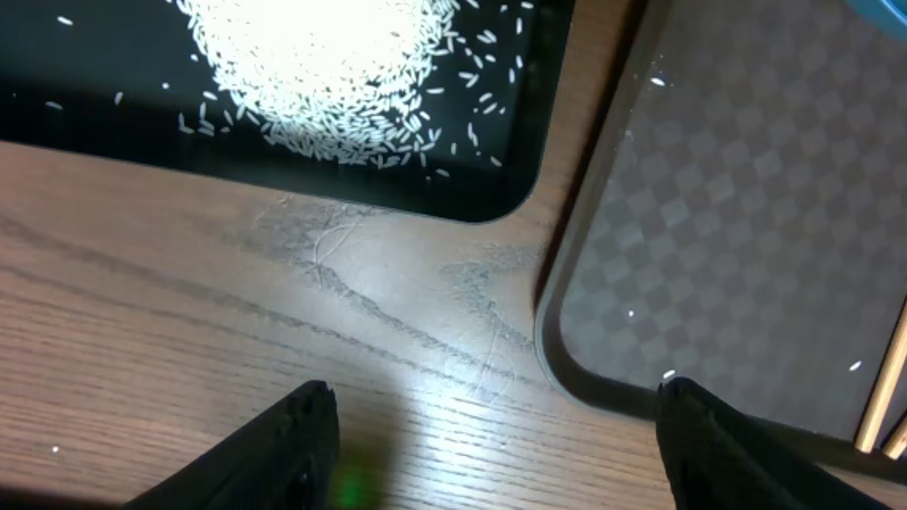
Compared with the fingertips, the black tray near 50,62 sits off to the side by 0.188m left.
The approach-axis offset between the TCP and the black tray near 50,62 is 0.154m.
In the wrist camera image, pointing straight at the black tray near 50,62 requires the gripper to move up.
